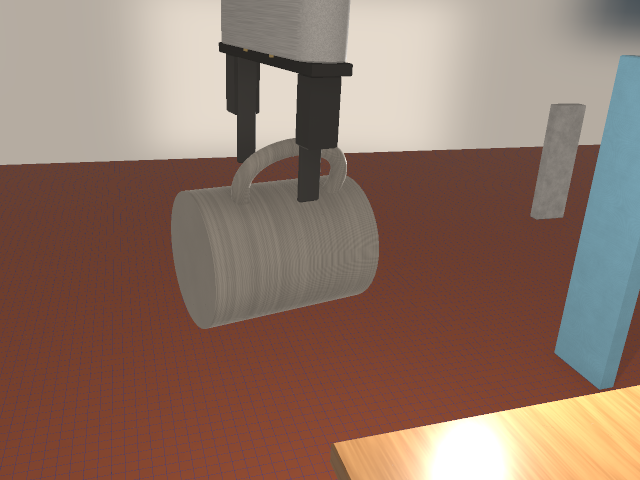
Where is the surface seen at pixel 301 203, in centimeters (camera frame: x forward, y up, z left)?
(34.0, 2.1, 1.1)

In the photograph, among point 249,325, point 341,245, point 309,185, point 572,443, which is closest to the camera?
point 309,185

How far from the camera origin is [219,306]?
31.7 centimetres

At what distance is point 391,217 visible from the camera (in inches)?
139.21

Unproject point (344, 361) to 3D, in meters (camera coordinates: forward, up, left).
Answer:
(2.086, -0.430, -0.087)

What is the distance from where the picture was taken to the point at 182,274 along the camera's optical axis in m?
0.364

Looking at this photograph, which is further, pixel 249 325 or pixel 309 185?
pixel 249 325

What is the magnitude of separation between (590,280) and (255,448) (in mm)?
1229

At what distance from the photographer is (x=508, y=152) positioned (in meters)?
5.314

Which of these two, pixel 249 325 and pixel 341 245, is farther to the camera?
pixel 249 325

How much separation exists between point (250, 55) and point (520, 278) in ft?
8.798

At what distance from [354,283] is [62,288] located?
2.428m

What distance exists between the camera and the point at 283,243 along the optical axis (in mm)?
326

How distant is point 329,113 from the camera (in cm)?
28.9

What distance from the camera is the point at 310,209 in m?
0.340

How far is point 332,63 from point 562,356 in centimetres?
213.3

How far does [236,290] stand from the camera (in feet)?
1.039

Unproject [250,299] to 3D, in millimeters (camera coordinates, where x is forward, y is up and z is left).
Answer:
(325, -33, 38)

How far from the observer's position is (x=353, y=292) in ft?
1.221

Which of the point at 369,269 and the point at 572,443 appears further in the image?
the point at 572,443

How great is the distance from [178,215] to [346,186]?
10.3 centimetres

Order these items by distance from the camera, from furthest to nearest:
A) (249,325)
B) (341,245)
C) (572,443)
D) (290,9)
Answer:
1. (249,325)
2. (572,443)
3. (341,245)
4. (290,9)

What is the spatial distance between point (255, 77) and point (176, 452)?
1488 mm
